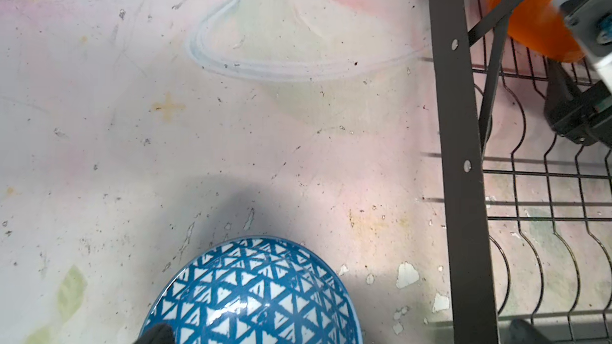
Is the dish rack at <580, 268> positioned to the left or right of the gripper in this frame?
Right.
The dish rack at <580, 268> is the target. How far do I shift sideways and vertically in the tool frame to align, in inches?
8.7 inches right, then 6.0 inches down.
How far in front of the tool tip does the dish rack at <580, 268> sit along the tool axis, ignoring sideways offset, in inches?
6.3 inches.
